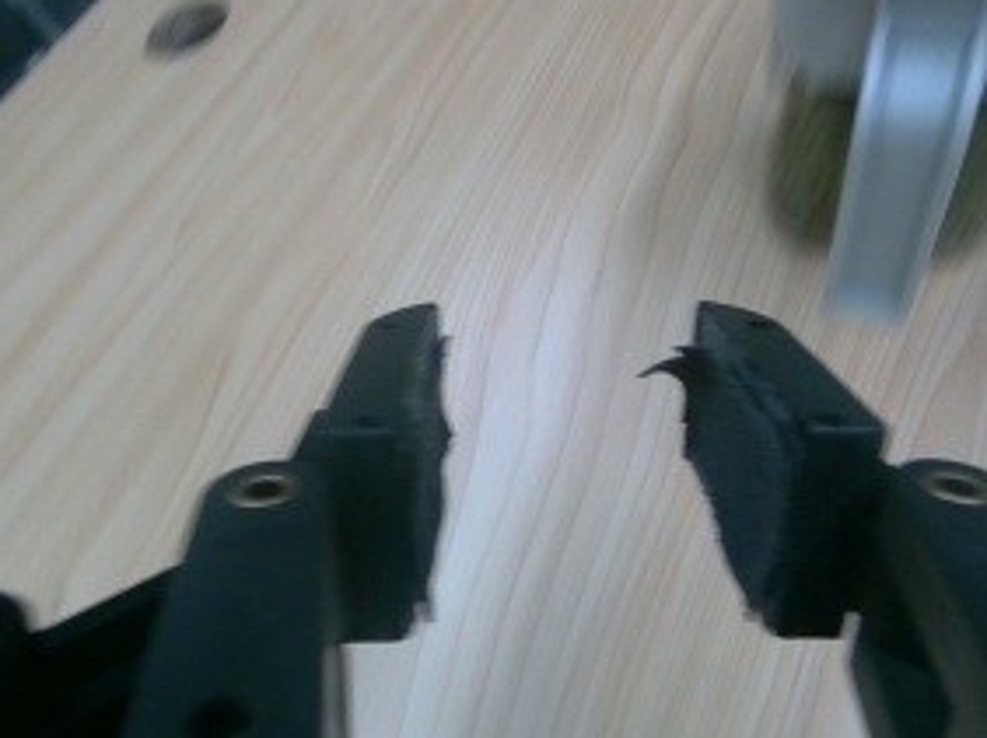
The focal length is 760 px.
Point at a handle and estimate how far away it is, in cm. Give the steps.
Pixel: (932, 15)
Edge pixels: (856, 130), (963, 151)
Size in the image = sqrt((963 - 856)^2 + (151 - 130)^2) = 109 px
Real size: about 2.1 cm
Depth = focal length * real size / size in the image = 760 * 2.1 / 109 = 14.6 cm
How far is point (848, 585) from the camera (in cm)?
8.2
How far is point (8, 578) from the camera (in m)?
0.263
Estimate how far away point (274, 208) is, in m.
0.323
